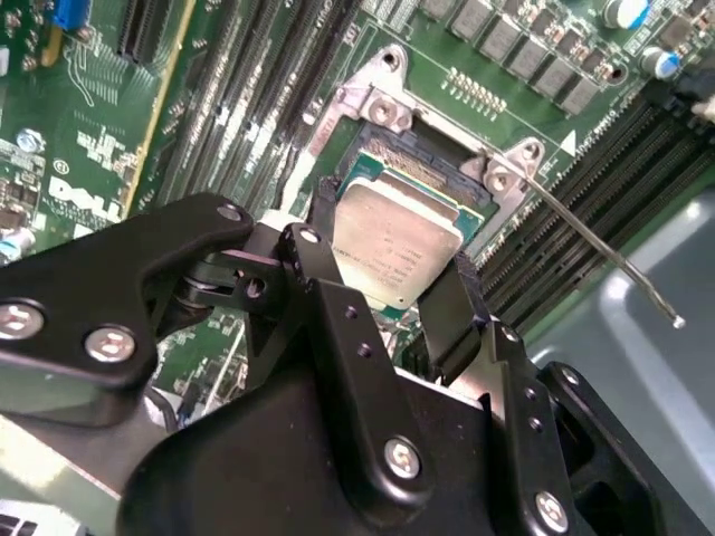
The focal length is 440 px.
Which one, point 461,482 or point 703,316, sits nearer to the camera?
point 461,482

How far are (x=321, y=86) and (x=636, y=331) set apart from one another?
0.463 ft

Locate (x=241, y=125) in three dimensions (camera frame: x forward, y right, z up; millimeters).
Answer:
(144, -37, 46)

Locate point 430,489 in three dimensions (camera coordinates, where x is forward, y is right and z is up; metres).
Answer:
(0.061, 0.010, -0.031)

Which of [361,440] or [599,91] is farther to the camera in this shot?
[599,91]

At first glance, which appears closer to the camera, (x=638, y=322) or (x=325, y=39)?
(x=325, y=39)

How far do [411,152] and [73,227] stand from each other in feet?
0.43

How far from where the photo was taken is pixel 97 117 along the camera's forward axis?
0.14m

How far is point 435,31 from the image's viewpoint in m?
0.13

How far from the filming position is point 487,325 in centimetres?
12.5

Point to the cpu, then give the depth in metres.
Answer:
(397, 240), 0.151 metres

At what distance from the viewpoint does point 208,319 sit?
0.20 metres

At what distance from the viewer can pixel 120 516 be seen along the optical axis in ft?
0.17

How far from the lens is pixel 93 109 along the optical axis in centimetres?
14.4

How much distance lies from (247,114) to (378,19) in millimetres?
49

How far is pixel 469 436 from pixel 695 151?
0.13m

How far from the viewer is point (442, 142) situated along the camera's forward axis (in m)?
0.15

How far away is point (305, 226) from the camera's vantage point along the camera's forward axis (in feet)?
0.39
